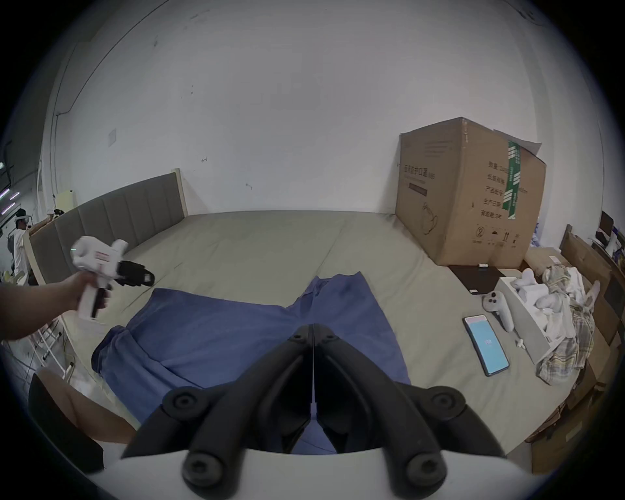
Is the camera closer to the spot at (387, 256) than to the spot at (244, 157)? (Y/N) Y.
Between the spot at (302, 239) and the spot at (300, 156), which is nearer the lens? The spot at (302, 239).
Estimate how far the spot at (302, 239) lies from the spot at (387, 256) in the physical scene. 337mm.
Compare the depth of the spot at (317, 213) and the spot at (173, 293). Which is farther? The spot at (317, 213).
